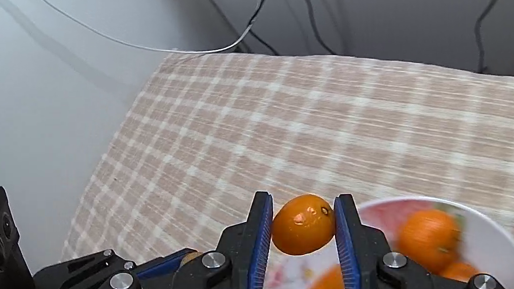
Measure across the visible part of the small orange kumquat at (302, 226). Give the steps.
Physical size ≈ 2.3 cm
Opposite edges: (289, 200), (314, 251)
Size in pixels = √((314 - 289)² + (251 - 200)²) = 57 px
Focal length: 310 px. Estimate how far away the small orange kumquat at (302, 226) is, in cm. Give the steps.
Depth = focal length · physical size / size in pixels = 310 · 2.3 / 57 = 12.5 cm
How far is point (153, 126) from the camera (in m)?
0.383
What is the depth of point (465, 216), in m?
0.151
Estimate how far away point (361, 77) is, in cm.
27.9
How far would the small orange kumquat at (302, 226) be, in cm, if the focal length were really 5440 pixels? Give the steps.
Depth = focal length · physical size / size in pixels = 5440 · 2.3 / 57 = 219.5 cm
